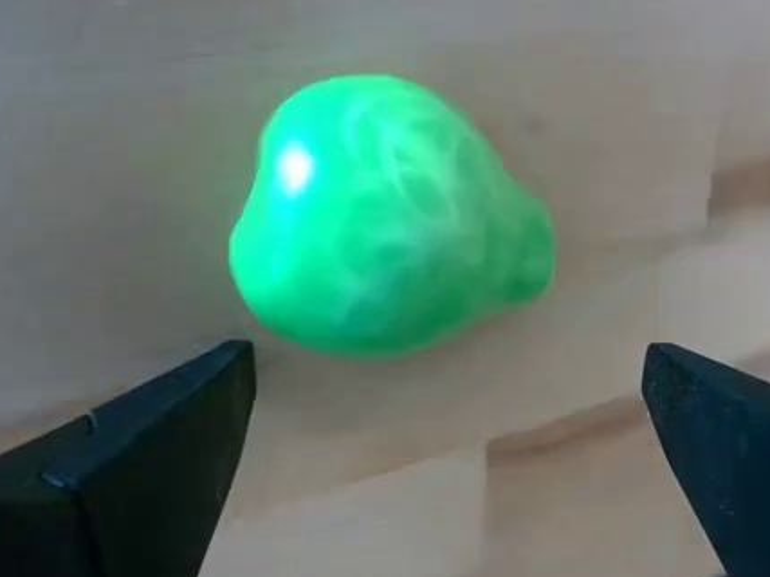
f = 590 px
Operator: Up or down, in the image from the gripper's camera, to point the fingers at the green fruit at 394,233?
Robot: up
